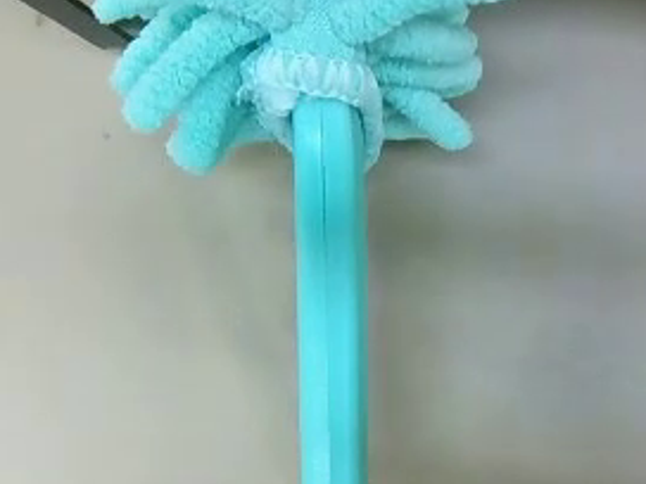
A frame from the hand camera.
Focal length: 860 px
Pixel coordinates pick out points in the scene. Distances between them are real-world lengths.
1. What's the length of the vector from the spot at pixel (29, 297) to the spot at pixel (571, 183)?
13.9 centimetres
2. how far away is the spot at pixel (540, 276) from the camera in this shot
19.3 centimetres
3. distance from camera to the spot at pixel (571, 183)?
19.2 centimetres
4. Can you estimate how far the spot at pixel (516, 138) is from the spot at pixel (599, 411)?
6.6 centimetres
5. Of the spot at pixel (599, 411) and the spot at pixel (338, 463), which lies nearer to the camera?
The spot at pixel (338, 463)
